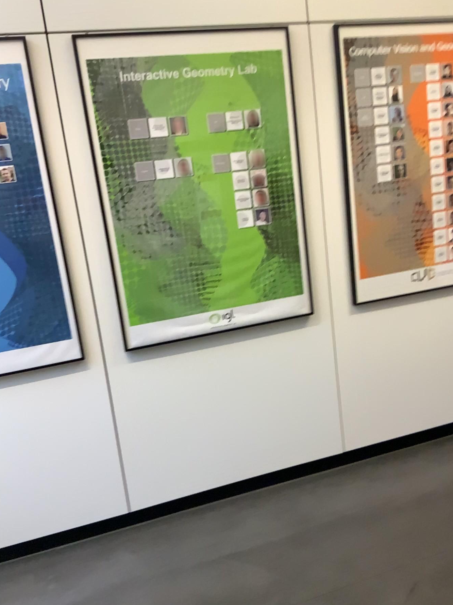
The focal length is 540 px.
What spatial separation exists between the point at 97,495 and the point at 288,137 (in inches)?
72.3

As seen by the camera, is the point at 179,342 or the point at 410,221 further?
the point at 410,221

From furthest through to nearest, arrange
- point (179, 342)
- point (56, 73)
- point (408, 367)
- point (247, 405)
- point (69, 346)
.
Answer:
point (408, 367) → point (247, 405) → point (179, 342) → point (69, 346) → point (56, 73)

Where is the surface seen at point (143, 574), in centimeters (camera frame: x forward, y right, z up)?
(218, -33, -109)

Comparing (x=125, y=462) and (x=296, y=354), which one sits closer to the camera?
(x=125, y=462)

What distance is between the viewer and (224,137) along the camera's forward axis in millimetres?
2351

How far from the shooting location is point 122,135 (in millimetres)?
2233

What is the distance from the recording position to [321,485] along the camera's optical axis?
104 inches

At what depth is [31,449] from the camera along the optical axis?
2.35 metres

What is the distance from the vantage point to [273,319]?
2.57 meters

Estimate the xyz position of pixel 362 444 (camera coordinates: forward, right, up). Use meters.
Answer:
(2.85, 0.72, -0.75)

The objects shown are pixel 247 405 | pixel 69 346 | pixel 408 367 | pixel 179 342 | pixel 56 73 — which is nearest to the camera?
pixel 56 73

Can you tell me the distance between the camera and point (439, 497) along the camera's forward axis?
7.92 feet

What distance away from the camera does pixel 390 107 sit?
2.55m

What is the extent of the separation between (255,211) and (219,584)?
5.04ft

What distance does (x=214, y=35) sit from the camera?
2.27 metres

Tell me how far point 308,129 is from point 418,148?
58 cm

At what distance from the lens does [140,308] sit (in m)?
2.37

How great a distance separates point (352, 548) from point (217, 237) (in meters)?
1.41

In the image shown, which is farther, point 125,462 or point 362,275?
point 362,275

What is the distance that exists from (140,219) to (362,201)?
1.07 metres

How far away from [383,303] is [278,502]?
3.62 ft

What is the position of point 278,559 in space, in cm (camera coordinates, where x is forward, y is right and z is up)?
(216, 21, -102)
